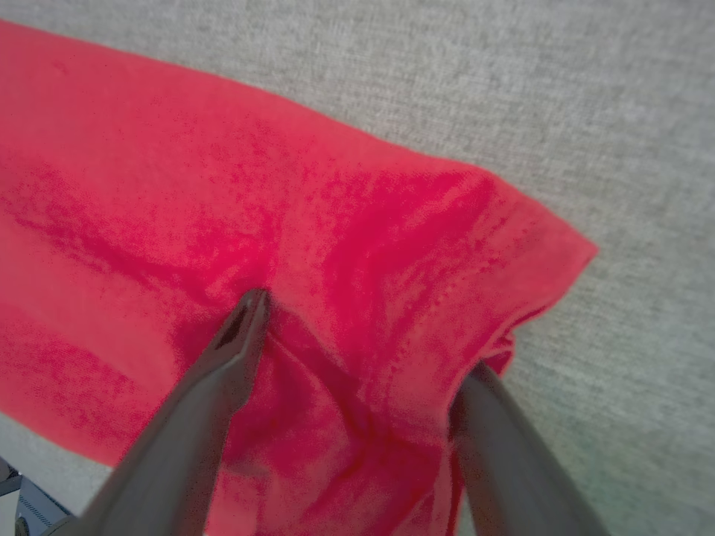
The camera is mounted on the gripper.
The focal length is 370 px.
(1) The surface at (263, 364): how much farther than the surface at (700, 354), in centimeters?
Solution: 2.4 centimeters
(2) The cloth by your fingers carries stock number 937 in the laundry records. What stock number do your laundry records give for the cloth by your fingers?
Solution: The cloth's stock number is 937.
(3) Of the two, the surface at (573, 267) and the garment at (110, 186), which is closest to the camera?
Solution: The surface at (573, 267)
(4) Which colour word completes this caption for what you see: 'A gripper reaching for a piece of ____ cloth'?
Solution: Red
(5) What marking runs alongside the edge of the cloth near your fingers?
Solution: A line of stitching
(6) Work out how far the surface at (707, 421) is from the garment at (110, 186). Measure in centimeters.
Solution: 16.6 centimeters
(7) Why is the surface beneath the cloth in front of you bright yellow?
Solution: The surface beneath the cloth is grey, not bright yellow.
